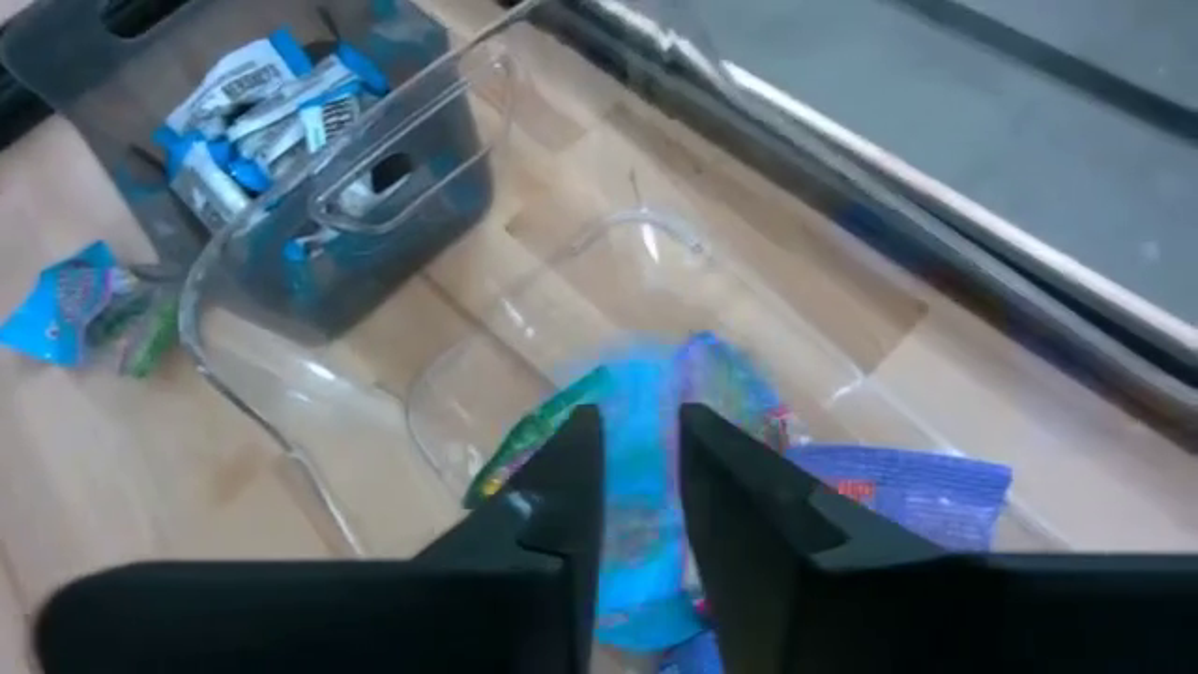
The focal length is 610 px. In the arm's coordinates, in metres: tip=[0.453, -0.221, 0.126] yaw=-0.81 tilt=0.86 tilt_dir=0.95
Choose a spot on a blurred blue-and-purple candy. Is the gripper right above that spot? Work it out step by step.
Blurred blue-and-purple candy: at (646, 467)
Where the gripper would land: (698, 539)
Gap right in the picture ≈ -0.015 m
Gap up in the picture ≈ 0.021 m
Picture right, in the arm's axes = (cos(yaw), sin(yaw)) = (cos(-0.81), sin(-0.81)) = (0.689, -0.724)
Picture up, in the arm's axes = (-sin(yaw), cos(yaw)) = (0.724, 0.689)
Move = gap right × picture right + gap up × picture up = -0.015 × (0.689, -0.724) + 0.021 × (0.724, 0.689) = (0.005, 0.025) m
Target = tip + move = (0.453, -0.221) + (0.005, 0.025) = (0.458, -0.196) m
Length of the move = √(0.005² + 0.025²) = 0.025 m
Lined up (within 0.02 m)? 0.025 ≥ 0.02, so no
